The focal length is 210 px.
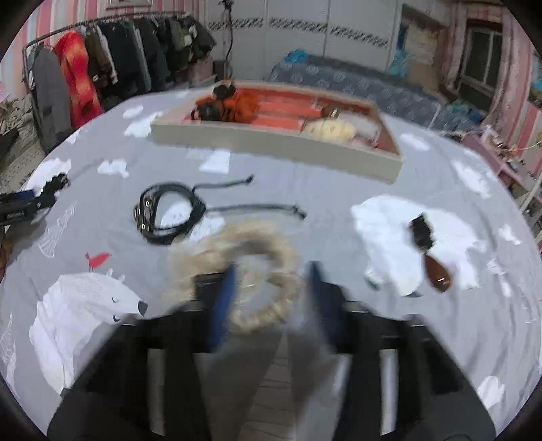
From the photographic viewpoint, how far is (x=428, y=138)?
0.33 meters

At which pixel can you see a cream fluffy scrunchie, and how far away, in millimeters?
[249,274], 132 millimeters

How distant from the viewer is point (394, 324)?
66mm

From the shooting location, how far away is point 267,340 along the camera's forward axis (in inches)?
4.13

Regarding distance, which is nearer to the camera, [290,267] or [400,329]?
[400,329]

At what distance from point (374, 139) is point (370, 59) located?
11.015 feet

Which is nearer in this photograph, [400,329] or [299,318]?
[400,329]

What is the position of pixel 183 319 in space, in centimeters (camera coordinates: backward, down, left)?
(-6.8, 3.9, 3.3)

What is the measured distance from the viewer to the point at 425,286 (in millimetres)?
126

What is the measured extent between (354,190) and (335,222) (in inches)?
2.04

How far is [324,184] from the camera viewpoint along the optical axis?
0.667ft

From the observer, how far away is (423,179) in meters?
0.23

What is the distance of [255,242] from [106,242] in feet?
0.45

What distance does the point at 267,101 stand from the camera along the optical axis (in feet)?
1.22

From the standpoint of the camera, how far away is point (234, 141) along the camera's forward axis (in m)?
0.23

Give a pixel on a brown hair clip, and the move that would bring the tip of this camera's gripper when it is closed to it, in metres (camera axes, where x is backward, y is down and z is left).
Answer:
(430, 257), offset (-0.012, 0.000, -0.138)

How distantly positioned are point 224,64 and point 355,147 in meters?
3.22

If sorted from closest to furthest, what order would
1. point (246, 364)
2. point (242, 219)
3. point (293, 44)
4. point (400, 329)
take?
1. point (400, 329)
2. point (246, 364)
3. point (242, 219)
4. point (293, 44)

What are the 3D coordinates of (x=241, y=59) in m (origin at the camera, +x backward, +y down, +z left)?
(-2.635, -2.496, 0.464)

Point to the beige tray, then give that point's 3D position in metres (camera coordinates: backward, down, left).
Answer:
[271,142], at (-0.222, -0.081, 0.000)

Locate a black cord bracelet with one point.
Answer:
(169, 210)
